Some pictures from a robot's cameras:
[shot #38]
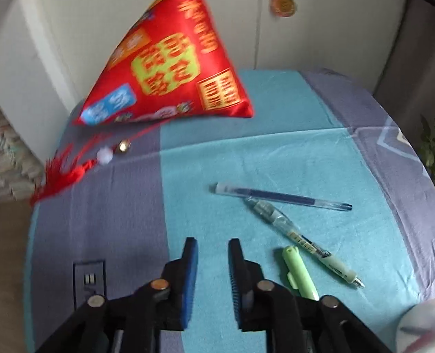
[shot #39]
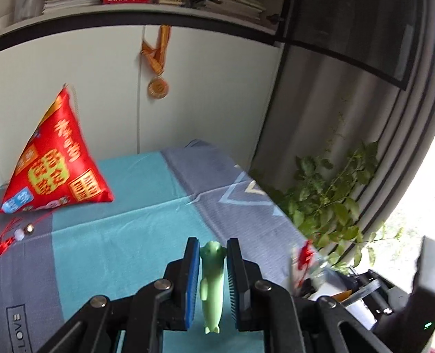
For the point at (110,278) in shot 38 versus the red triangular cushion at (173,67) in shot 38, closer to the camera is the point at (110,278) in shot 38.
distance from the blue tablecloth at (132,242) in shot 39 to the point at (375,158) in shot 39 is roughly 734 millimeters
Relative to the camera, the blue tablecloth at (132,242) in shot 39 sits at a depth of 280 millimeters.
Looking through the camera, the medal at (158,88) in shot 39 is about 571 millimeters away.
